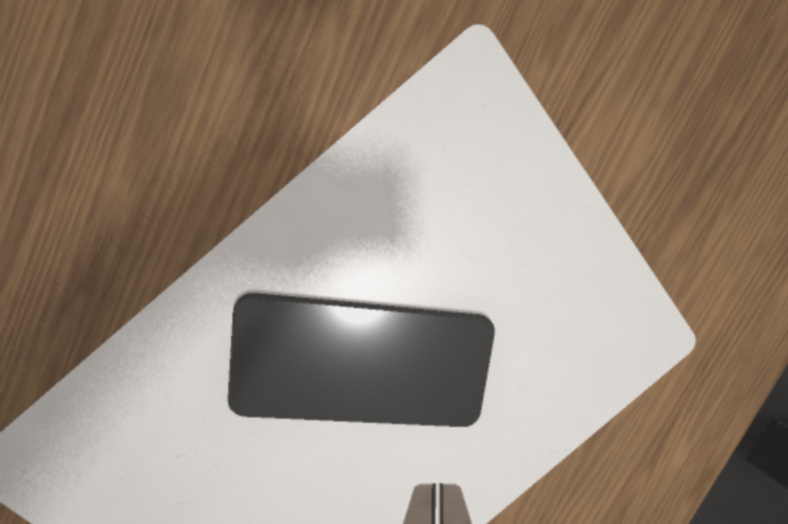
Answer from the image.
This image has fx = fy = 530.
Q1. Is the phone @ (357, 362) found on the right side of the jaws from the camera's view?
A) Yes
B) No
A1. B)

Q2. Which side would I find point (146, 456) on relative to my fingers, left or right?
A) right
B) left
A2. B)

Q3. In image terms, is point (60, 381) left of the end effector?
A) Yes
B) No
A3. A)

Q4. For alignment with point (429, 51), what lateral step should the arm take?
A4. Left: 0.5 centimetres

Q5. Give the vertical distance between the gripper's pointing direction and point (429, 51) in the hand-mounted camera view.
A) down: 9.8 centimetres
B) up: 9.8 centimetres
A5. B)

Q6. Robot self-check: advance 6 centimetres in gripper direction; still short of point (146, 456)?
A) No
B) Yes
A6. B)

